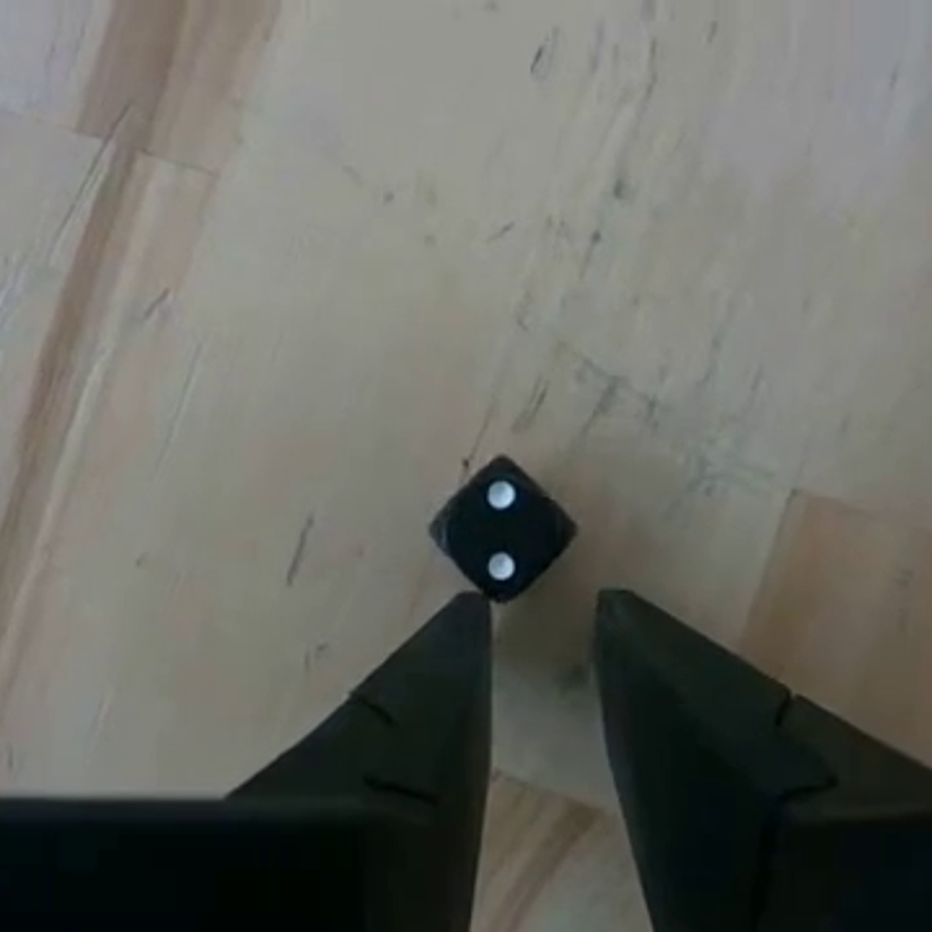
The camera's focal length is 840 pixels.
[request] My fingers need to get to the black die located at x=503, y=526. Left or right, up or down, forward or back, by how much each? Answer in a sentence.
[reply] 0.006 m left, 0.014 m up and 0.002 m back to get there.
